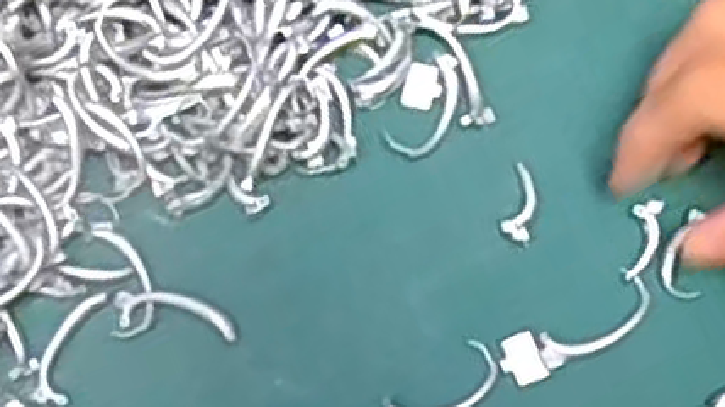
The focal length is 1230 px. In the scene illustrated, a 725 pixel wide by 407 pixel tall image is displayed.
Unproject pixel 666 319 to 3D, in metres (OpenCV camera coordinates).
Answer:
(0.075, 0.029, 0.307)

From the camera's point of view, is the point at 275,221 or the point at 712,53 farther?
the point at 275,221

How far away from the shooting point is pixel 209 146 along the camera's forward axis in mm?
315

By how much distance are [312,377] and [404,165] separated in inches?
2.34

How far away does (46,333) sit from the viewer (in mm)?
303

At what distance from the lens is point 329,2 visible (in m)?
0.322

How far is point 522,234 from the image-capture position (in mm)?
312

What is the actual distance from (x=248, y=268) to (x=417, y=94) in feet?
0.209

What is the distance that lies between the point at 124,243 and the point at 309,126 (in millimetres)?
55

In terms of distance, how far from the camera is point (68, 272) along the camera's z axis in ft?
1.002

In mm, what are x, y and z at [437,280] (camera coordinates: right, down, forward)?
(19, 19, 310)

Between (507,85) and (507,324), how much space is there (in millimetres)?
63

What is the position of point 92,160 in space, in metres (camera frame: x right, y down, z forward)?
(-0.070, -0.011, 0.315)

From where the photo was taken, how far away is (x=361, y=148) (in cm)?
31.8

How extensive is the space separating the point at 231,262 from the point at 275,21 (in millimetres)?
63

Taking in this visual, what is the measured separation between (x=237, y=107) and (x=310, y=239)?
0.038m

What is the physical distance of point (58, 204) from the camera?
308mm

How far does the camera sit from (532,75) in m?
0.325

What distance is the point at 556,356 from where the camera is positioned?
0.996 feet

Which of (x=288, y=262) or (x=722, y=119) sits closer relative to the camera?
(x=722, y=119)

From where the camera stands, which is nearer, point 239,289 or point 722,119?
point 722,119
